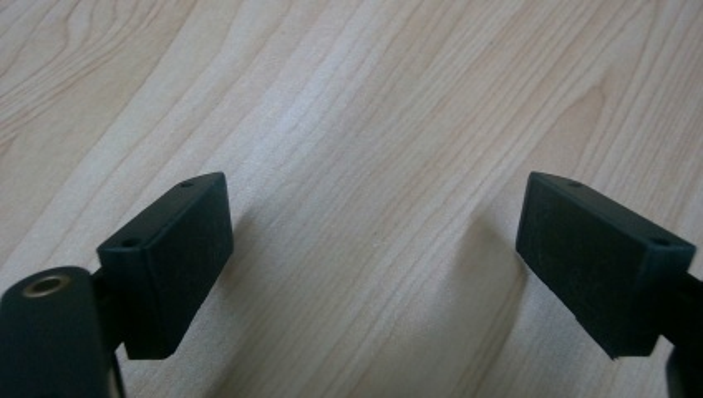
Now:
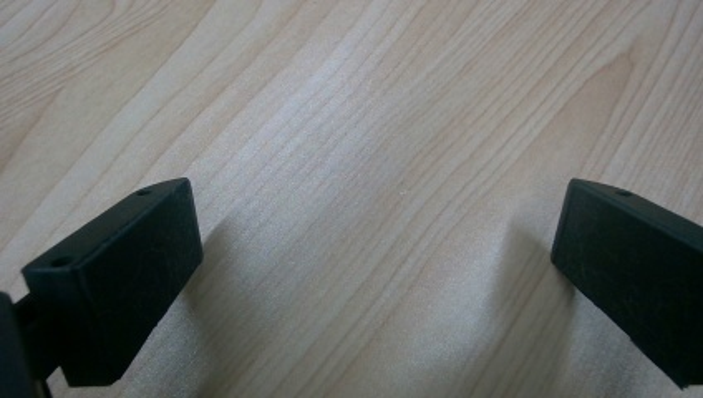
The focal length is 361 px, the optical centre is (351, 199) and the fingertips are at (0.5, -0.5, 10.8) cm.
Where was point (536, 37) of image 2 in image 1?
[511, 68]
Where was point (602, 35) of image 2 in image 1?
[576, 65]
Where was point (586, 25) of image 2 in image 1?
[559, 56]
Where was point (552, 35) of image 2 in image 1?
[527, 66]
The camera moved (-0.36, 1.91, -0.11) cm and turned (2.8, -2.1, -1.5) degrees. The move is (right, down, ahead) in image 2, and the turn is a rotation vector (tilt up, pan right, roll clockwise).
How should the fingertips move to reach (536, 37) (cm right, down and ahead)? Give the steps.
Match in image 1: (511, 68)
Lens distortion: small
With the camera's turn undone = (511, 68) rotated by (-2.8, 2.1, 1.5) degrees = (528, 90)
Parallax in y = 90 - 37 = 53 px
Pixels from centre = 90 - 199 = -109 px
Depth = (focal length * move down - pixels from centre * move ahead) / parallax = (361 * 1.91 - (-109) * (-0.11)) / 53 = (689.51 - 11.99) / 53 = 677.52 / 53 = 12.8 cm
Right of the camera = (x - centre x) * depth / focal length = (536 - 351) * 12.8 / 361 = 6.6 cm
Down from the camera = (y - centre y) * depth / focal length = (37 - 199) * 12.8 / 361 = -5.7 cm
From the fingertips = (right, down, depth) - fingertips = (6.6, -5.7, 12.8) - (0.5, -0.5, 10.8) = (6.1, -5.2, 2.0) cm
If I closed now, would that point be between the fingertips? no
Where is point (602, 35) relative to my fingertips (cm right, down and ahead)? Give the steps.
Match in image 1: (576, 65)
Lens distortion: small
With the camera's turn undone = (576, 65) rotated by (-2.8, 2.1, 1.5) degrees = (594, 88)
Parallax in y = 88 - 35 = 53 px
Pixels from centre = 88 - 199 = -111 px
Depth = (focal length * move down - pixels from centre * move ahead) / parallax = (361 * 1.91 - (-111) * (-0.11)) / 53 = (689.51 - 12.21) / 53 = 677.3 / 53 = 12.8 cm
Right of the camera = (x - centre x) * depth / focal length = (602 - 351) * 12.8 / 361 = 8.9 cm
Down from the camera = (y - centre y) * depth / focal length = (35 - 199) * 12.8 / 361 = -5.8 cm
From the fingertips = (right, down, depth) - fingertips = (8.9, -5.8, 12.8) - (0.5, -0.5, 10.8) = (8.4, -5.3, 2.0) cm
If I closed now, would that point be between the fingertips? no
